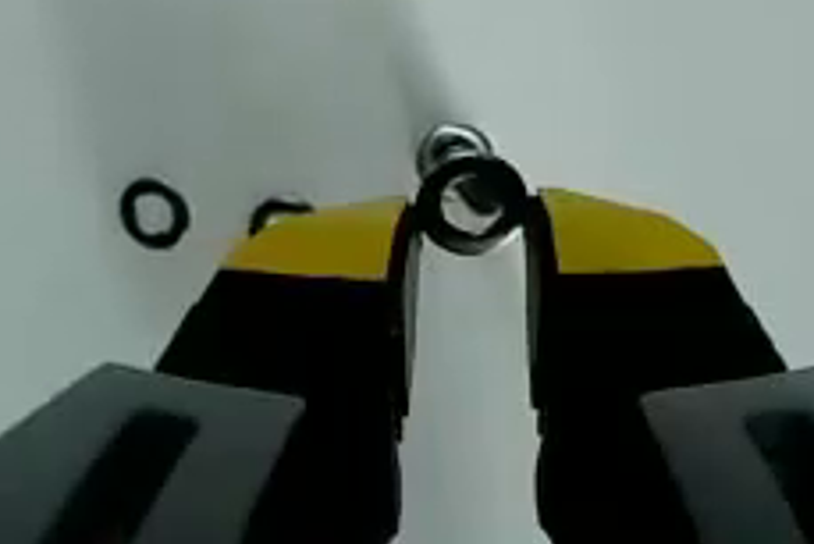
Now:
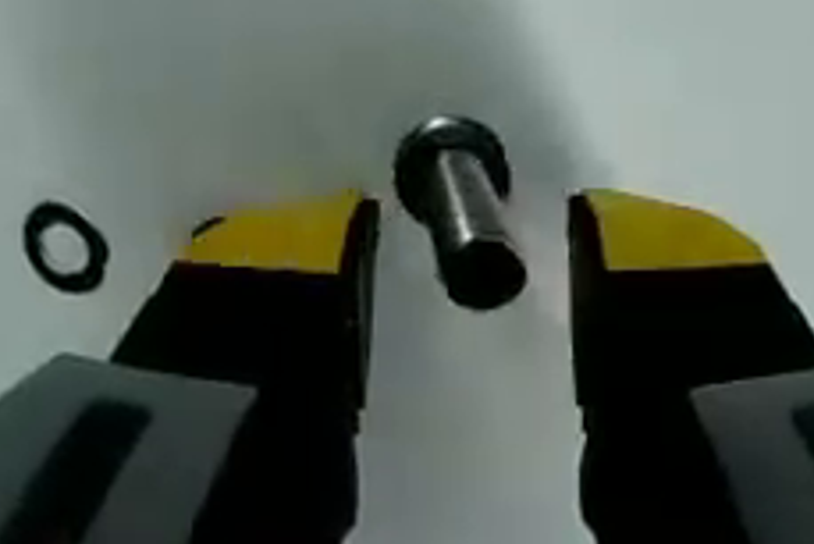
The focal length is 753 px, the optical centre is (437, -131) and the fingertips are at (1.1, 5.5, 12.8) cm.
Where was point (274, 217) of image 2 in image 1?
[324, 221]
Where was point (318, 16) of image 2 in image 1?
[369, 61]
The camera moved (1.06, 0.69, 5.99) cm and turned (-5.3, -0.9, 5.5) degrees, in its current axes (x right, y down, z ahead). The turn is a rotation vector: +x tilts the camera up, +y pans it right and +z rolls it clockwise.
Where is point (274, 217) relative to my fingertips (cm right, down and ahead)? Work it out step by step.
Same point in image 1: (324, 221)
Lens distortion: too large to triangulate
Depth ~ 9.2 cm
Right of the camera ~ -2.2 cm
Down from the camera ~ 4.7 cm
From the fingertips = (right, down, depth) - fingertips = (-2.2, 4.7, 9.2) - (1.1, 5.5, 12.8) = (-3.3, -0.8, -3.6) cm
Would the fingertips close on that exact spot? maybe
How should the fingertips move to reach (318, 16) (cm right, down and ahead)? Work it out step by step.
Same point in image 1: (369, 61)
Lens distortion: small
Without the rotation = (369, 61) rotated by (5.3, 0.9, -5.5) degrees = (397, -7)
Disparity in x = 397 - 318 = 79 px
Pixels from centre = 397 - 437 = -40 px
Depth = (focal length * move right - pixels from centre * move ahead) / disparity = (753 * 1.06 - (-40) * 5.99) / 79 = (798.18 - (-239.6)) / 79 = 1037.78 / 79 = 13.1 cm
Right of the camera = (x - centre x) * depth / focal length = (318 - 437) * 13.1 / 753 = -2.1 cm
Down from the camera = (y - centre y) * depth / focal length = (16 - (-131)) * 13.1 / 753 = 2.6 cm
From the fingertips = (right, down, depth) - fingertips = (-2.1, 2.6, 13.1) - (1.1, 5.5, 12.8) = (-3.2, -2.9, 0.3) cm
Would the fingertips close on that exact spot? no
